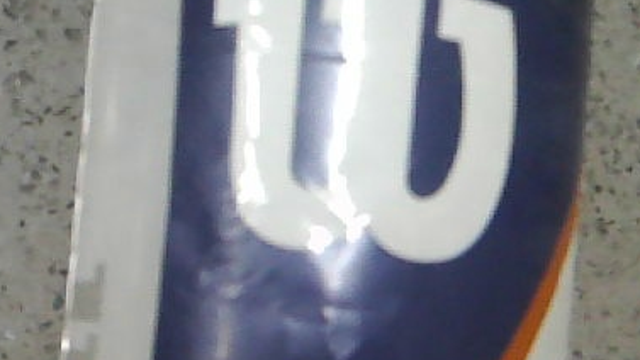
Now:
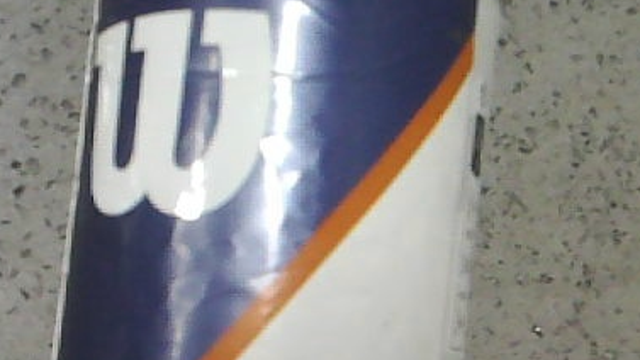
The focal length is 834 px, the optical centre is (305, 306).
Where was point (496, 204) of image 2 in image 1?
hidden
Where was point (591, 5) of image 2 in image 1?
out of view
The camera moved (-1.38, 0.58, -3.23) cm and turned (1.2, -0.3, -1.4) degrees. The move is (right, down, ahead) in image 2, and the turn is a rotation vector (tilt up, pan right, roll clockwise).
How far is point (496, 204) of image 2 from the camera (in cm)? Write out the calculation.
In image 1: hidden, so can't triangulate
Estimated depth ≈ 20.6 cm
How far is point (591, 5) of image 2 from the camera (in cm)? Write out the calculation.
In image 1: out of view, so can't triangulate
Estimated depth ≈ 21.4 cm
